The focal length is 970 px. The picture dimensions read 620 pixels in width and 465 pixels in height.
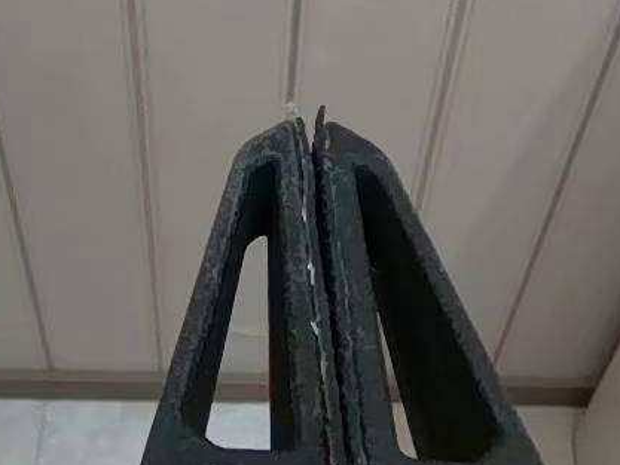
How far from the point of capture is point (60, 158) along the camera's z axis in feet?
2.46

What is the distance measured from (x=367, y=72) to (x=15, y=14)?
255mm

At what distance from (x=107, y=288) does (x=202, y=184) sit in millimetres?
163

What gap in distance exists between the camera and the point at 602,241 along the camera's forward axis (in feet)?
2.81

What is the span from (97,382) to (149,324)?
0.372 ft

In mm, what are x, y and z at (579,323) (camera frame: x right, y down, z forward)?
(253, 86, 947)

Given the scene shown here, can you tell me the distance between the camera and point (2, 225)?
0.81 m

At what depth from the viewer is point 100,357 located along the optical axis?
3.145ft

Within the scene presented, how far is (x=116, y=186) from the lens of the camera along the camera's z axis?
0.78 meters

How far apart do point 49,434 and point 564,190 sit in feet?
1.81

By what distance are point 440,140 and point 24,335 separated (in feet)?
1.48

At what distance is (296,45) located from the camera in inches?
26.85

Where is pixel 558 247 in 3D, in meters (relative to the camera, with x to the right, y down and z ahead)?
(0.214, 0.012, 0.862)

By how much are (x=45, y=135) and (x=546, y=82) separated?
381 mm

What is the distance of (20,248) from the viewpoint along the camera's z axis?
83.1 centimetres

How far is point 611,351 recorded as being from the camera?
3.253 ft

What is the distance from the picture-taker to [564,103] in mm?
738

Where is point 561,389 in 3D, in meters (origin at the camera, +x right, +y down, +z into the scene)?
(0.259, 0.164, 1.037)
